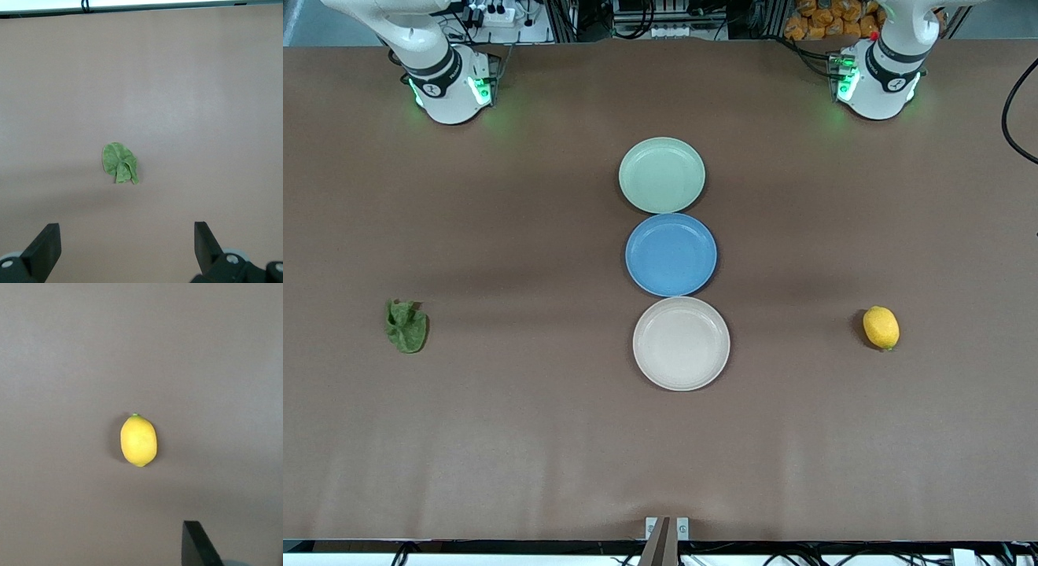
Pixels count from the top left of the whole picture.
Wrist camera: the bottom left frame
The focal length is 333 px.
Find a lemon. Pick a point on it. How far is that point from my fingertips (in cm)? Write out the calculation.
Where the fingertips would meet: pixel (85, 536), depth ≈ 16.4 cm
Lemon: pixel (138, 440), depth ≈ 55.8 cm
Forward = object depth − fingertip depth = 55.8 − 16.4 = 39.4 cm
Right of the fingertips ≈ 6.4 cm
Down from the fingertips ≈ -1.3 cm
Total distance = √(forward² + right² + down²) = √(39.4² + 6.4² + (-1.3)²) = 39.9 cm
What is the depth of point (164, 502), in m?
0.62
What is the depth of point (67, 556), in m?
0.62
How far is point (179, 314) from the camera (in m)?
0.61
